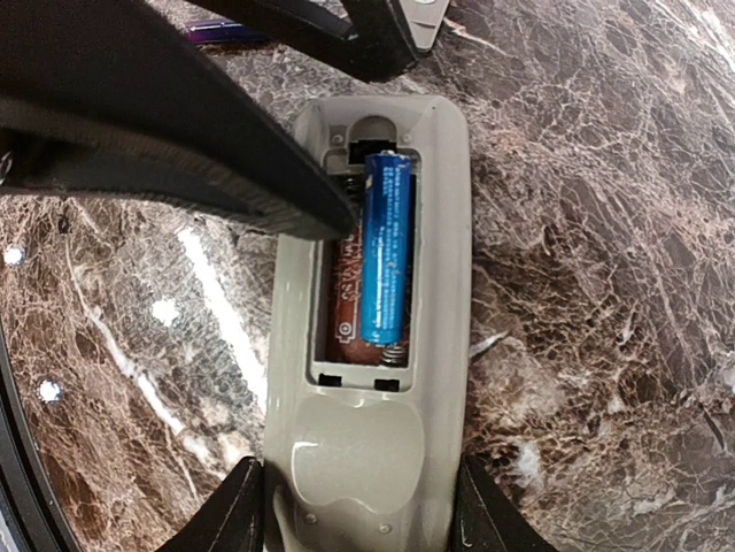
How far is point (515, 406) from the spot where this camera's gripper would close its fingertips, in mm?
46

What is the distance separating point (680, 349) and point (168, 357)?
0.16 meters

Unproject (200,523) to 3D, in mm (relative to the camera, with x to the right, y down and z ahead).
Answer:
(-30, 47, 61)

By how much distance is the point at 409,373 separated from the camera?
8.3 centimetres

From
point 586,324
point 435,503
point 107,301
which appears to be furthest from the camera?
point 107,301

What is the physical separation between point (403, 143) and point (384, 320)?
0.140ft

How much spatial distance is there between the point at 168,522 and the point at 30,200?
0.16 metres

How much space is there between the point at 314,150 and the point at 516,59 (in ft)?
0.27

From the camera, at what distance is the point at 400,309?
8.5 cm

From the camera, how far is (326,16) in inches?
3.04

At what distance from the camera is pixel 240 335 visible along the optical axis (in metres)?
0.11

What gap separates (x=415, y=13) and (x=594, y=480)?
16.7cm

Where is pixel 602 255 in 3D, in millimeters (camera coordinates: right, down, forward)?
(72, -6, 101)

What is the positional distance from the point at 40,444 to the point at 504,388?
0.591ft

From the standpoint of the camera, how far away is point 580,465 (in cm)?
9.1

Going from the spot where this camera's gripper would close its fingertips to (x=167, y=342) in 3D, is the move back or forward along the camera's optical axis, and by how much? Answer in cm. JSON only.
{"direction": "forward", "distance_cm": 2.4}

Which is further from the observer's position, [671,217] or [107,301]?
[107,301]

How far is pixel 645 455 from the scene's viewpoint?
0.09 metres

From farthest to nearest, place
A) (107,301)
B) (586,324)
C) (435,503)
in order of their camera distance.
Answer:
1. (107,301)
2. (586,324)
3. (435,503)

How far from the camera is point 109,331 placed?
122 millimetres

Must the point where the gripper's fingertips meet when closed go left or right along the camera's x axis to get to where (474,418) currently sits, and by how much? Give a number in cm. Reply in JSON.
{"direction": "right", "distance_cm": 3.2}

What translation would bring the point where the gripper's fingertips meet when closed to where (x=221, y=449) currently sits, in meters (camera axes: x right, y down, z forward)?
(-0.042, 0.001, 0.014)

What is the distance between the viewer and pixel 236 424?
0.11 meters

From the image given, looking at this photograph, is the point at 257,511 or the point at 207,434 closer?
the point at 257,511

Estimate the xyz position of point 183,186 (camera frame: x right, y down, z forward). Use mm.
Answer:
(-29, -15, 61)

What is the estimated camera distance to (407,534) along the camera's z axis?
0.08 meters

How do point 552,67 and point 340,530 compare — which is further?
point 552,67
